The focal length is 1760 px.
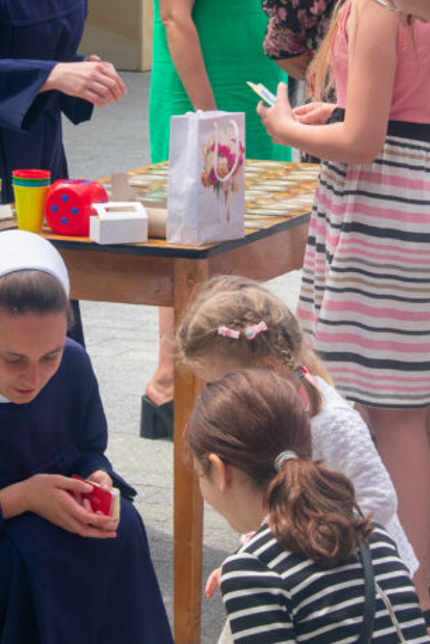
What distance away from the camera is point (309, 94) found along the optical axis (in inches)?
175

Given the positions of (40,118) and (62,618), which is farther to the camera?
(40,118)

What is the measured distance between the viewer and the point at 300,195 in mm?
4671

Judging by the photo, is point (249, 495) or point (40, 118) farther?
point (40, 118)

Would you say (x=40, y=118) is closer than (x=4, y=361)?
No

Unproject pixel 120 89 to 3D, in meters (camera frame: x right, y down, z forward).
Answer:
(-0.23, -0.57, 4.28)

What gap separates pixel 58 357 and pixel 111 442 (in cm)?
212

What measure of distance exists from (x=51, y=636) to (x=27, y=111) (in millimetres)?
1390

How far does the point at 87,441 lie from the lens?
12.3 feet

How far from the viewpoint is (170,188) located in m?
3.89

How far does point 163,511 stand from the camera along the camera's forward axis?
4951mm

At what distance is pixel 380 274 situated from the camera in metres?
3.82

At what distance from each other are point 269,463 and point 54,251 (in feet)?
3.70

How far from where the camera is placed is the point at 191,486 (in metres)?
3.95

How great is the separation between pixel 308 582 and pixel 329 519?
0.30ft

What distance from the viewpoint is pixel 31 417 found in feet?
11.7

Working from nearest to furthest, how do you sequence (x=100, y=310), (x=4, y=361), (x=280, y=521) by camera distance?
(x=280, y=521), (x=4, y=361), (x=100, y=310)

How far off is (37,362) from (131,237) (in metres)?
0.58

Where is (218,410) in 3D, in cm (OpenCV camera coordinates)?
(1, 13, 260)

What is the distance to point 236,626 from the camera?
2484mm

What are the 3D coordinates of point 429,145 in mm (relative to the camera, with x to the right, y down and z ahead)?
(467, -386, 3824)

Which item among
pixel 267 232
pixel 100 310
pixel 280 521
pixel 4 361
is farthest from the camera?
pixel 100 310

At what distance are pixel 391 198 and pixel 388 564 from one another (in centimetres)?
137
